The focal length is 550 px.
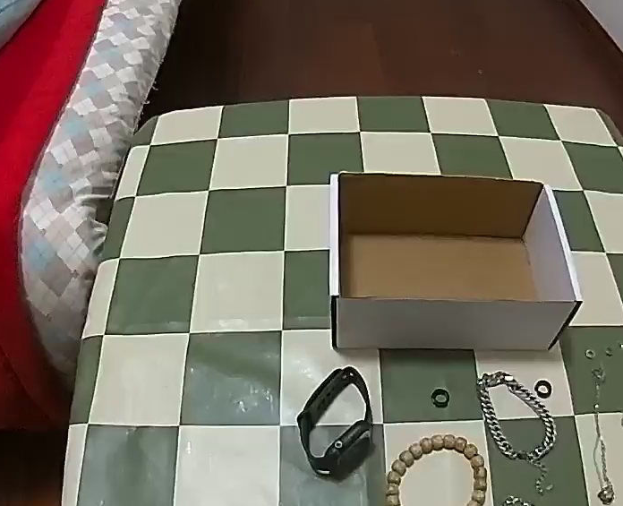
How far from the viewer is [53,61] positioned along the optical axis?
24.42 inches

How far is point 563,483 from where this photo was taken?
32.5cm

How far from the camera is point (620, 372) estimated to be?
37.5cm

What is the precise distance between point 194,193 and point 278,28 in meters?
1.18

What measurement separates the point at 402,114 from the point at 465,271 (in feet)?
0.69

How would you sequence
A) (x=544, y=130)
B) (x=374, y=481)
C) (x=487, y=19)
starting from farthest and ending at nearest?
1. (x=487, y=19)
2. (x=544, y=130)
3. (x=374, y=481)

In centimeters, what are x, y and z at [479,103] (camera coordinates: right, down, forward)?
(18.4, -17.2, 57.9)

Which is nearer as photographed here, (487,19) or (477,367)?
(477,367)

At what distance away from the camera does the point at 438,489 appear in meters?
0.33

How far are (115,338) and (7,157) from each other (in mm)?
244

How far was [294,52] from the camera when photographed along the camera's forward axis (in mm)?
1423

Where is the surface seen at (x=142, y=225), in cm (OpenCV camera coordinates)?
(-15.2, -2.9, 48.4)

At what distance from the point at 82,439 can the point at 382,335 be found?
0.759 feet

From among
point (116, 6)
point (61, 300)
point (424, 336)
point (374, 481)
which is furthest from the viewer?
point (116, 6)

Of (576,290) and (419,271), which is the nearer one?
(576,290)

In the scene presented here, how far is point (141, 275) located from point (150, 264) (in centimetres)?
1.2

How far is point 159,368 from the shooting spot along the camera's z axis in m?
0.39

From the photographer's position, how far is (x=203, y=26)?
61.07 inches

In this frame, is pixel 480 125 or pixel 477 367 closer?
pixel 477 367

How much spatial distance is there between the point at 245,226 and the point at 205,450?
7.88 inches

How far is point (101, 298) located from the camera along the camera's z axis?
43.6 centimetres

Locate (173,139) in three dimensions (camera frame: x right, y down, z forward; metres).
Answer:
(-0.143, -0.123, 0.558)

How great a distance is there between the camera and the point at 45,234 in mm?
472
